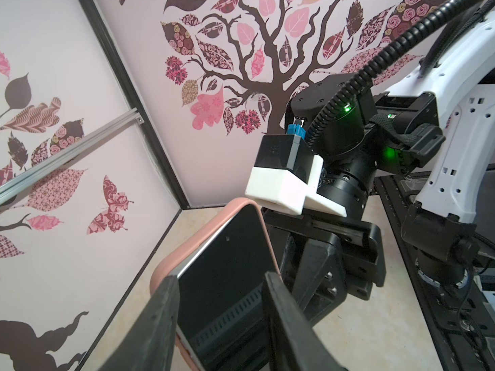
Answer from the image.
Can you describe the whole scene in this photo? A black robot gripper is near a flat object with a dark face and a pink edge, above a pale beige surface. Another robot arm with white and black parts is on the right. The panels behind are decorated with a tree, leaves and butterflies in pink and brown.
For this frame, decide whether the end effector is aligned with the phone at column 227, row 263 to within 3.6 centimetres. True or false? true
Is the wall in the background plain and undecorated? No, it has a printed pattern on it.
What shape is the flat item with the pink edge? It is a rectangle with rounded corners.
